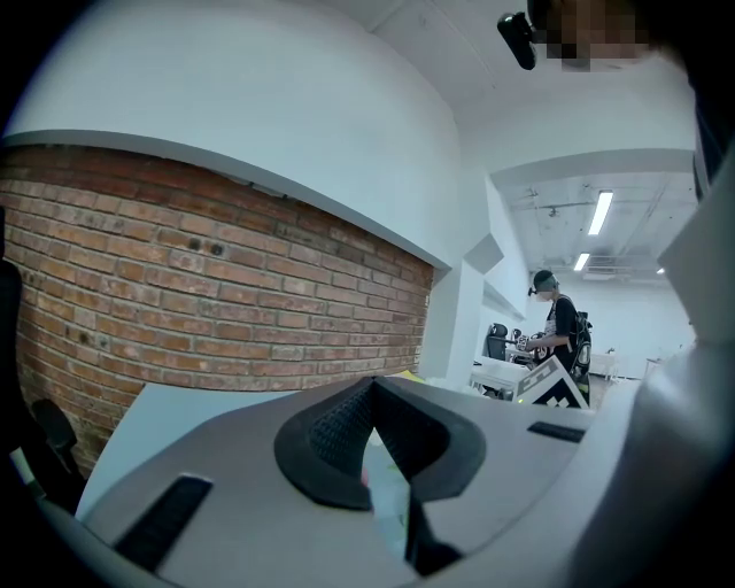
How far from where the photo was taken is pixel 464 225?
940 millimetres

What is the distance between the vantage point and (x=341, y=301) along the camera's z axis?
0.686 metres

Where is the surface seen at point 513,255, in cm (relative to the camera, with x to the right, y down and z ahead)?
(231.4, -57.7, 230.0)

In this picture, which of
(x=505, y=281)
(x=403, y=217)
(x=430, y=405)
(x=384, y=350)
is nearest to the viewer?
(x=430, y=405)

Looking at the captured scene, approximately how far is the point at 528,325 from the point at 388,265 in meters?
4.824

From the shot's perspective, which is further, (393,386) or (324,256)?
(324,256)

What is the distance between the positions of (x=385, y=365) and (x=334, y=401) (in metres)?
0.841

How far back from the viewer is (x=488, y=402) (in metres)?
0.066

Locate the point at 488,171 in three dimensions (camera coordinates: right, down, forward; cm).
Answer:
(82.5, -83.6, 92.7)

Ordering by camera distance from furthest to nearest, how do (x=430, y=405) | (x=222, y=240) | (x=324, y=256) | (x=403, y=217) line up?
(x=403, y=217) → (x=324, y=256) → (x=222, y=240) → (x=430, y=405)

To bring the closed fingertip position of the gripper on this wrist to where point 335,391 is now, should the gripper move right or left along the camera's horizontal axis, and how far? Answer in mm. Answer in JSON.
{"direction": "left", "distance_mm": 27}

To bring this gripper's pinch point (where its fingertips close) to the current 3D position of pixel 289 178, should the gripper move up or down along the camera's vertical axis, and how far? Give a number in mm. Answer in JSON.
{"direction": "up", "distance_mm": 369}

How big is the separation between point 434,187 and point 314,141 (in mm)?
680

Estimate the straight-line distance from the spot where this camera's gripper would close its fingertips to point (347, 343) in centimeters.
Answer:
63.0

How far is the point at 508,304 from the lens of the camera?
2210mm

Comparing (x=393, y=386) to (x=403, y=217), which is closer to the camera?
(x=393, y=386)

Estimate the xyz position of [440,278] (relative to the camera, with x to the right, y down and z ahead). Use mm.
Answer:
(434, -79, 1027)

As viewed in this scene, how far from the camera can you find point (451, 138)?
1.039 meters

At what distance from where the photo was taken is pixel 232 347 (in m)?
0.445

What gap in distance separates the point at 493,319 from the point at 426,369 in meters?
1.707

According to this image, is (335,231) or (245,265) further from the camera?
(335,231)

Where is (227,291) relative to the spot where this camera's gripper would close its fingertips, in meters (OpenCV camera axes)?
(-0.439, -0.054, 0.329)

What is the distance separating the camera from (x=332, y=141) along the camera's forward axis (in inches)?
18.65

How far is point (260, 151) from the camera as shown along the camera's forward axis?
0.347 m

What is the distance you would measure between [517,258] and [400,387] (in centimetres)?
363.4

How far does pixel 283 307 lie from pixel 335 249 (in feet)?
0.961

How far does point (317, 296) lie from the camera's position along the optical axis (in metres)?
0.623
